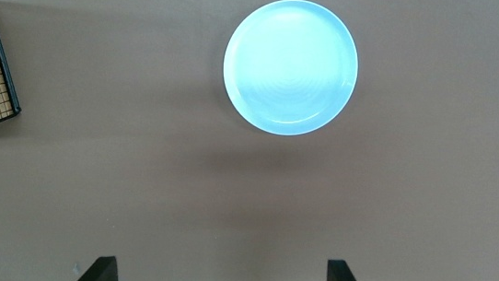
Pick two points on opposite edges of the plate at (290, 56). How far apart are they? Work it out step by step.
Real span: about 18.6 cm
Edges: (224, 67), (357, 67)
Span in pixels = 357 - 224 = 133 px
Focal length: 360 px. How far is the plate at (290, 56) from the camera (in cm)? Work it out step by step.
Depth = focal length * real span / span in pixels = 360 * 18.6 / 133 = 50.3 cm
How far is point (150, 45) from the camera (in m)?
0.496
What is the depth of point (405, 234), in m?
0.595
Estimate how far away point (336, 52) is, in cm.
50.0
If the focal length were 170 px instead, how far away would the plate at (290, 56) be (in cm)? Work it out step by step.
Depth = focal length * real span / span in pixels = 170 * 18.6 / 133 = 23.8 cm
